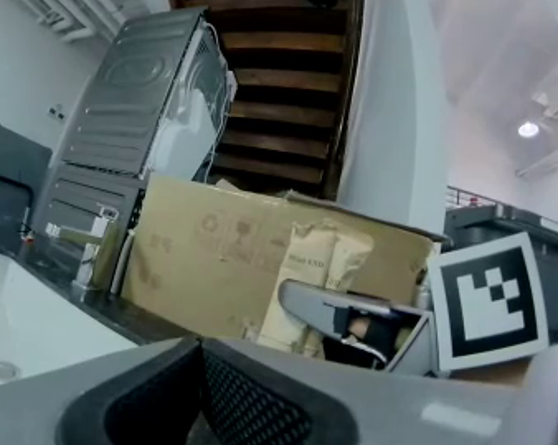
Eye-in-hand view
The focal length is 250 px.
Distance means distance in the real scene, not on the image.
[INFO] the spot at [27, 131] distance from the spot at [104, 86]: 1.62 metres.
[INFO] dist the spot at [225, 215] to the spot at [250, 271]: 0.10 metres.
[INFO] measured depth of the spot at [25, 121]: 1.39 metres.
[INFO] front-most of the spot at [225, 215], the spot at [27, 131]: The spot at [225, 215].
